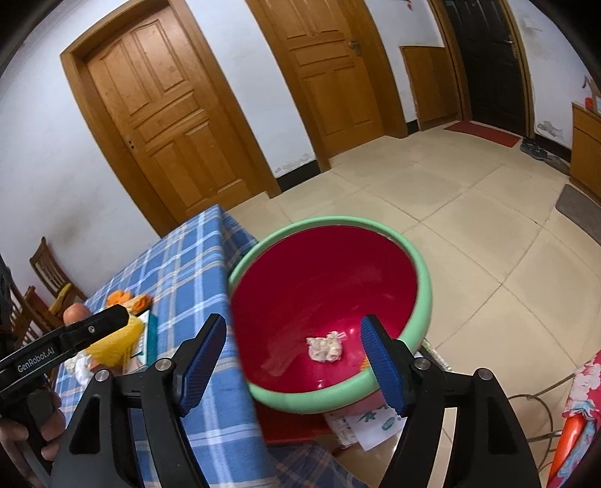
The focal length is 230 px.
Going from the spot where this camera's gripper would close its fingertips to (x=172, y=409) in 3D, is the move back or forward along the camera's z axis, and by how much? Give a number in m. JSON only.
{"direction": "back", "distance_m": 0.078}

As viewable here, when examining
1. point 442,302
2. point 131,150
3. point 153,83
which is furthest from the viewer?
point 131,150

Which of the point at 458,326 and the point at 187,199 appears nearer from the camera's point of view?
the point at 458,326

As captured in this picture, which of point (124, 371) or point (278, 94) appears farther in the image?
point (278, 94)

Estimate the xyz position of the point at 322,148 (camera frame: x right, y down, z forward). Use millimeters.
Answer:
(198, -823, 1610)

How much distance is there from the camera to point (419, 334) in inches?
5.91

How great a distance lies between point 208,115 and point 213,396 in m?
1.765

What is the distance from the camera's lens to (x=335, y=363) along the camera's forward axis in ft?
1.264

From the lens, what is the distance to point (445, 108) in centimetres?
167.7

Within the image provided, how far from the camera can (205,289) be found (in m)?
0.267

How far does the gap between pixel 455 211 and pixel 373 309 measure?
90.7 centimetres

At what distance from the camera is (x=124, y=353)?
0.653 ft

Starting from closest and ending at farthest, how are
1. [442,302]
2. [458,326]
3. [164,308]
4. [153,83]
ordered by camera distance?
[164,308], [458,326], [442,302], [153,83]

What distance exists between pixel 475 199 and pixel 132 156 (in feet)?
7.418

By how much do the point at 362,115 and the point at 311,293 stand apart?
2000 millimetres

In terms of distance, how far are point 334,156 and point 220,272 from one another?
6.236ft

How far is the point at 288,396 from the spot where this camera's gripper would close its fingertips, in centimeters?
7.5

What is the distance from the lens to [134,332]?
8.39 inches

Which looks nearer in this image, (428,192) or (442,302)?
(442,302)

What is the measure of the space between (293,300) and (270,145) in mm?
1396

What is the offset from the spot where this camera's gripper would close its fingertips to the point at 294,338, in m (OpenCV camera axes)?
(-0.003, 0.109, 0.272)

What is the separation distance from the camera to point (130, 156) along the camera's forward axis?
1288 mm

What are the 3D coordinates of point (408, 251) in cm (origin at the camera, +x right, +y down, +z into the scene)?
(11.4, -0.6, 21.7)

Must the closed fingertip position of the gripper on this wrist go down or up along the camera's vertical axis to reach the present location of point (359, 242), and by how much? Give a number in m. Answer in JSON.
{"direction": "up", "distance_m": 0.056}

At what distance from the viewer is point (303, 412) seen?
147 millimetres

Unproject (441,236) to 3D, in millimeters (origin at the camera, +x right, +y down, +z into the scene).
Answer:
(635, -89, 864)

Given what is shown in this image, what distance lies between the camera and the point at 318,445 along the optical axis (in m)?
0.267
